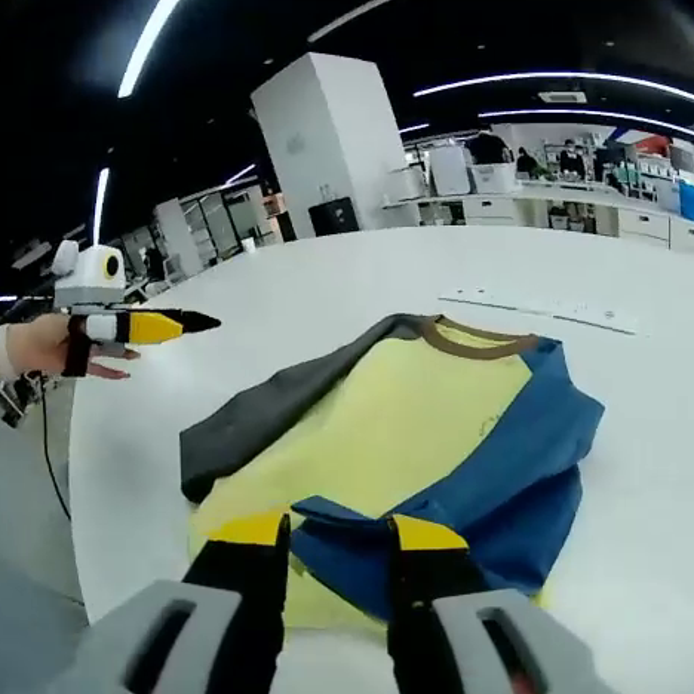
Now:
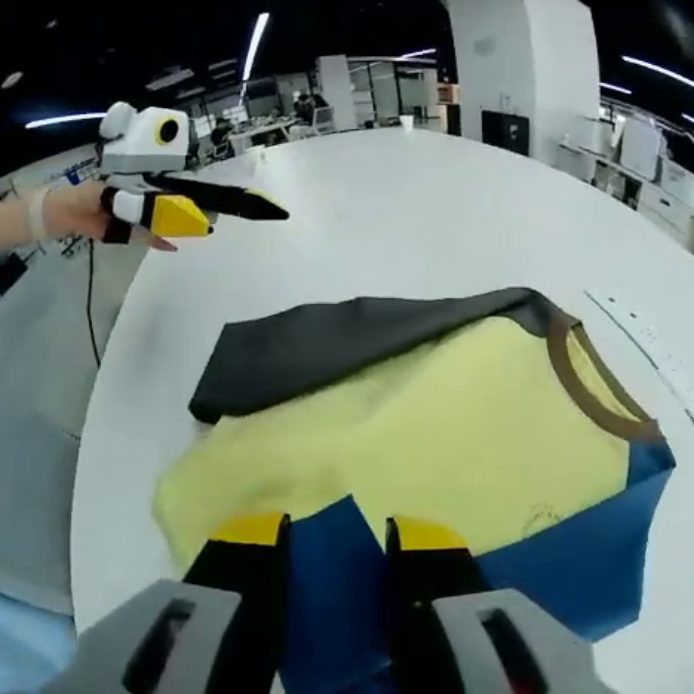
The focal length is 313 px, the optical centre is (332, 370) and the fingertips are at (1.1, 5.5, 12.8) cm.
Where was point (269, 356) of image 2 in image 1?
[231, 432]
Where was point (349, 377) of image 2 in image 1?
[294, 424]
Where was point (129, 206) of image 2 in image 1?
[103, 327]
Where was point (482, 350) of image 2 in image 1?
[381, 362]
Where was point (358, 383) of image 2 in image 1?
[303, 422]
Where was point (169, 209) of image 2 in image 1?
[146, 321]
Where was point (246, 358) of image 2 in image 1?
[217, 439]
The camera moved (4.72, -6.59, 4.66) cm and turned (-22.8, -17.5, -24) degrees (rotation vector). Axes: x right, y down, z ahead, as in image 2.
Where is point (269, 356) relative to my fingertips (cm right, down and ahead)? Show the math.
In image 1: (231, 432)
Lens distortion: small
Corrected for the turn = (231, 432) rotated by (22.8, 17.5, 24) degrees = (338, 283)
Disparity in y = 283 - 356 = -73 px
Pixels from centre = 283 - 370 = -87 px
Depth = (focal length × move down - pixels from centre × move ahead) / disparity = (313 × (-6.59) - (-87) × 4.66) / (-73) = (-2062.67 - (-405.42)) / (-73) = -1657.25 / (-73) = 22.7 cm
Right of the camera ≈ -4.7 cm
Down from the camera ≈ -1.1 cm
From the fingertips = (right, down, depth) - fingertips = (-4.7, -1.1, 22.7) - (1.1, 5.5, 12.8) = (-5.8, -6.6, 9.9) cm
Would closing now pinch that exact spot? no
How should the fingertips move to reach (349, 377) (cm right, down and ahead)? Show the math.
In image 1: (294, 424)
Lens distortion: small
Corrected for the turn = (294, 424) rotated by (22.8, 17.5, 24) degrees = (397, 300)
Disparity in y = 300 - 377 = -77 px
Pixels from centre = 300 - 370 = -70 px
Depth = (focal length × move down - pixels from centre × move ahead) / disparity = (313 × (-6.59) - (-70) × 4.66) / (-77) = (-2062.67 - (-326.2)) / (-77) = -1736.47 / (-77) = 22.6 cm
Right of the camera = (x - centre x) × depth / focal length = (349 - 332) × 22.6 / 313 = 1.2 cm
Down from the camera = (y - centre y) × depth / focal length = (377 - 370) × 22.6 / 313 = 0.5 cm
From the fingertips = (right, down, depth) - fingertips = (1.2, 0.5, 22.6) - (1.1, 5.5, 12.8) = (0.1, -5.0, 9.8) cm
Would closing now pinch that exact spot? no
